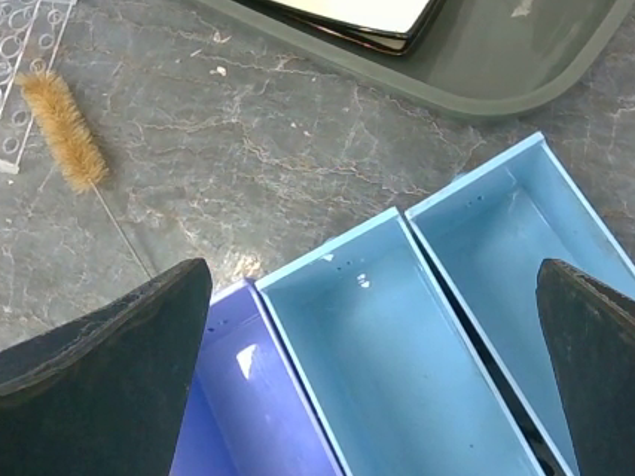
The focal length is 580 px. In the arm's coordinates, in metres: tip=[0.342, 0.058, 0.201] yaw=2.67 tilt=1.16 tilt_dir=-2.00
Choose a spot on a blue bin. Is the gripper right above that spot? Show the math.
Blue bin: pixel (439, 464)
Going straight down, the gripper lands at: (407, 326)
Error right in the picture ≈ 0.015 m
Error up in the picture ≈ -0.071 m
Picture right, in the arm's axes = (cos(yaw), sin(yaw)) = (cos(2.67), sin(2.67)) = (-0.891, 0.454)
Picture up, in the arm's axes = (-sin(yaw), cos(yaw)) = (-0.454, -0.891)
Move = error right · picture right + error up · picture up = 0.015 · (-0.891, 0.454) + (-0.071) · (-0.454, -0.891) = (0.019, 0.070) m
Goal = tip + move = (0.342, 0.058) + (0.019, 0.070) = (0.361, 0.128) m
Length of the move = √(0.019² + 0.070²) = 0.073 m
Lined up (within 0.02 m)? 0.073 ≥ 0.02, so no
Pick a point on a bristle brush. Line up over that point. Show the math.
Bristle brush: pixel (73, 148)
Going straight down, the gripper lands at: (407, 326)
Error right in the picture ≈ -0.203 m
Error up in the picture ≈ 0.111 m
Picture right, in the arm's axes = (cos(yaw), sin(yaw)) = (cos(2.67), sin(2.67)) = (-0.891, 0.454)
Picture up, in the arm's axes = (-sin(yaw), cos(yaw)) = (-0.454, -0.891)
Move = error right · picture right + error up · picture up = -0.203 · (-0.891, 0.454) + 0.111 · (-0.454, -0.891) = (0.130, -0.191) m
Goal = tip + move = (0.342, 0.058) + (0.130, -0.191) = (0.472, -0.133) m
Length of the move = √(0.130² + (-0.191)²) = 0.231 m
Lined up before moving (within 0.02 m)? 0.231 ≥ 0.02, so no
